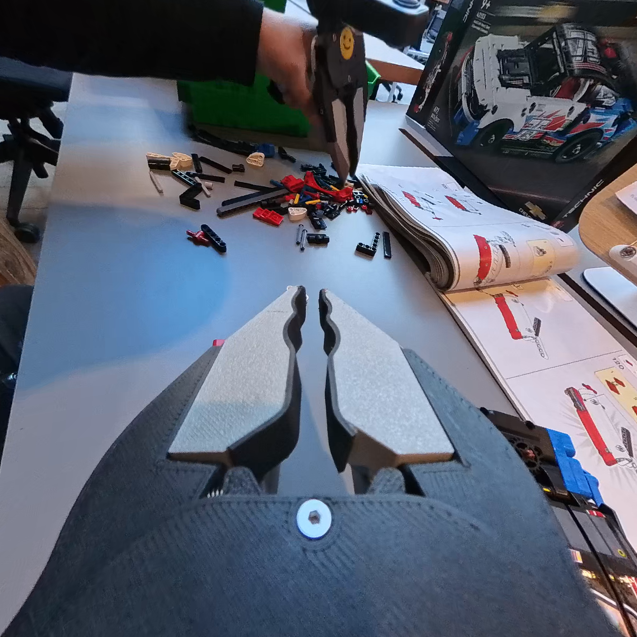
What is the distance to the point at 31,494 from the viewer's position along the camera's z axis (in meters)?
0.152

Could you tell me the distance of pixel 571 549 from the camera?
135 mm

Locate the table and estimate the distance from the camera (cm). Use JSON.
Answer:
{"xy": [118, 274], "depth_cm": 24.9}

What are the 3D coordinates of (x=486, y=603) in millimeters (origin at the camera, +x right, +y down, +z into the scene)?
(24, 40, 41)

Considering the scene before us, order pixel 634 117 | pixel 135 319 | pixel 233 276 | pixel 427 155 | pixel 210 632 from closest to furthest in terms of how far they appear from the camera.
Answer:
pixel 210 632 → pixel 135 319 → pixel 233 276 → pixel 634 117 → pixel 427 155

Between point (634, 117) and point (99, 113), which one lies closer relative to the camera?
point (634, 117)

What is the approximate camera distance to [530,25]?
17.50 inches

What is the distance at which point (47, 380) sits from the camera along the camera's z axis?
0.610ft

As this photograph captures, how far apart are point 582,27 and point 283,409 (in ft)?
2.056

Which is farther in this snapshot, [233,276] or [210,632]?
[233,276]

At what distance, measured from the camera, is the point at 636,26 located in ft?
1.129

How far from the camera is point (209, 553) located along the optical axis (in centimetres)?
4.5

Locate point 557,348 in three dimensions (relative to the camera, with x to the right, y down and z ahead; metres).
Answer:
(0.249, 0.031, 0.307)

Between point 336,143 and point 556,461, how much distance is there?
375mm

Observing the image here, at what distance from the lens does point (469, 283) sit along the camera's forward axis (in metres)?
0.314

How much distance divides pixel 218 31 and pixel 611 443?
21.21 inches

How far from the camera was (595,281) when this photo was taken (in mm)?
410

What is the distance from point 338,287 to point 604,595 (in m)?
0.250
